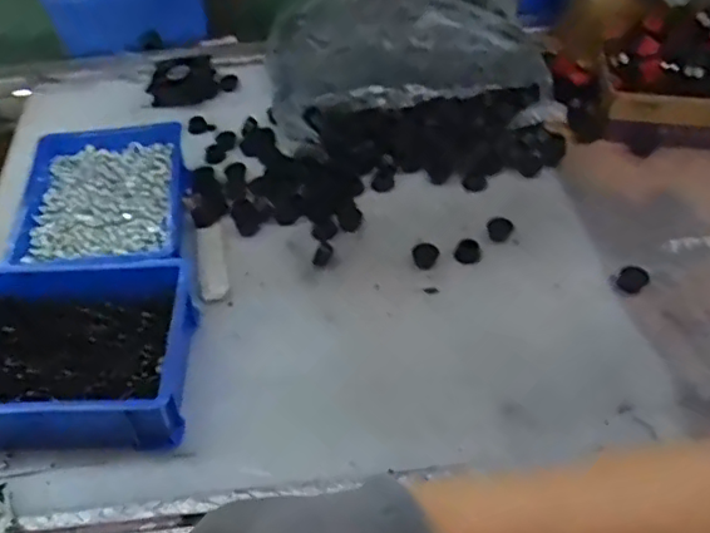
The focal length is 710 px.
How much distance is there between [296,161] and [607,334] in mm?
339

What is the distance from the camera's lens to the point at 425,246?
656mm

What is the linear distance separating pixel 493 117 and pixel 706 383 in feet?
1.067

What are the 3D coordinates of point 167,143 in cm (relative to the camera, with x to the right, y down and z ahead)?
(-18.8, -12.3, 70.2)

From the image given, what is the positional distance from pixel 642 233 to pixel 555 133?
0.141 m

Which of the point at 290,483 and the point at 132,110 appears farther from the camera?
the point at 132,110

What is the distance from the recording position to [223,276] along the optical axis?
63.4 cm

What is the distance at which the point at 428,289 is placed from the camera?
0.631 metres

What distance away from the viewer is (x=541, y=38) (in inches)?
34.17

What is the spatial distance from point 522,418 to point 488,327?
85 mm

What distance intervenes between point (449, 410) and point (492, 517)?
245 mm

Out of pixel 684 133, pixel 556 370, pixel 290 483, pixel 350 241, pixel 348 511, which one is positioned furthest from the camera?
pixel 684 133

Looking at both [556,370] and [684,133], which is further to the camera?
[684,133]

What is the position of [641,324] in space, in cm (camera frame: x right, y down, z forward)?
(24.0, 4.9, 60.4)

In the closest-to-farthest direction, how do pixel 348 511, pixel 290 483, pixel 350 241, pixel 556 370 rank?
pixel 348 511
pixel 290 483
pixel 556 370
pixel 350 241

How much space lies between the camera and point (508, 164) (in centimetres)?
72.0

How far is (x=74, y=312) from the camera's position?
0.580m

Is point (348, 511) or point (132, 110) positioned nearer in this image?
point (348, 511)

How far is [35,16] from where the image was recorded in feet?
3.124

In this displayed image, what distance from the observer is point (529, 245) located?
663mm

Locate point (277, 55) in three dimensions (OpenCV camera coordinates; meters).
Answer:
(-0.094, -0.256, 0.865)

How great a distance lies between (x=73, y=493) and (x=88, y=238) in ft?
0.743

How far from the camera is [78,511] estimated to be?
1.606 ft
